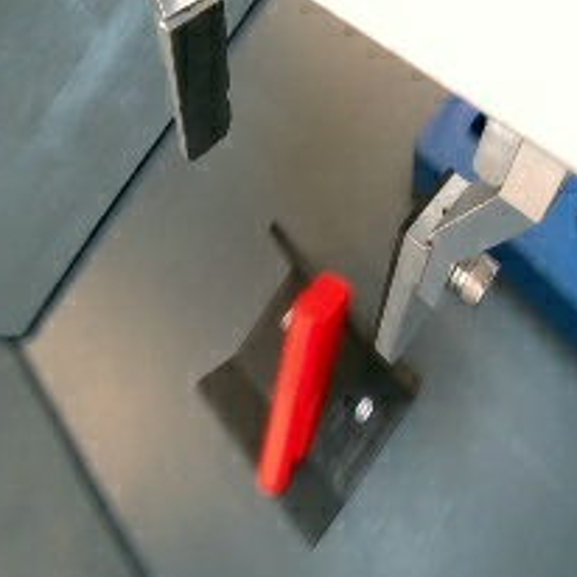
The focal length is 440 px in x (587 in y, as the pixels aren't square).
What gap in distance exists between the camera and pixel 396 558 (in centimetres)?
30.2

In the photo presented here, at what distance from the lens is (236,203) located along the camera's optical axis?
0.383 m

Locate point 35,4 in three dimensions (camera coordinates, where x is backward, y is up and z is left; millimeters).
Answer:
(-357, 178, 211)

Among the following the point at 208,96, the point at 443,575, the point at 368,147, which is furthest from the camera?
the point at 368,147

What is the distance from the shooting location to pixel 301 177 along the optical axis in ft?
1.224

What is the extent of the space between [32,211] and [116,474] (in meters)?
0.194

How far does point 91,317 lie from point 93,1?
208 millimetres

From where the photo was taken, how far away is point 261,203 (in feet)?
1.238

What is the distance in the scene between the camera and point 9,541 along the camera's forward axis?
0.316 m

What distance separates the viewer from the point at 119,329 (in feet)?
1.270

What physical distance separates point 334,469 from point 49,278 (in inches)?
11.57

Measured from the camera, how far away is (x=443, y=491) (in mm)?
303

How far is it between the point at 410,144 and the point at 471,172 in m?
0.076

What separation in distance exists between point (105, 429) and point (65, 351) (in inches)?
2.84

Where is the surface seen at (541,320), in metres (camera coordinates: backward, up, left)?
(-0.310, -0.017, -0.176)

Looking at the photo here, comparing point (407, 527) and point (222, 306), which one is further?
point (222, 306)

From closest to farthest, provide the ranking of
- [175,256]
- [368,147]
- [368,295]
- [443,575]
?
[443,575] < [368,295] < [368,147] < [175,256]

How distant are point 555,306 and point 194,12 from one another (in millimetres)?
258

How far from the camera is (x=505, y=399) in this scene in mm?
306

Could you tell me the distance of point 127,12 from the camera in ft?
1.245

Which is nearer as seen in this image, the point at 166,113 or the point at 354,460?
the point at 354,460

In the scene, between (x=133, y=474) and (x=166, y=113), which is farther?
(x=166, y=113)

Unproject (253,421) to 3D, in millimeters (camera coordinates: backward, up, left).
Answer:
(-319, -74, 26)
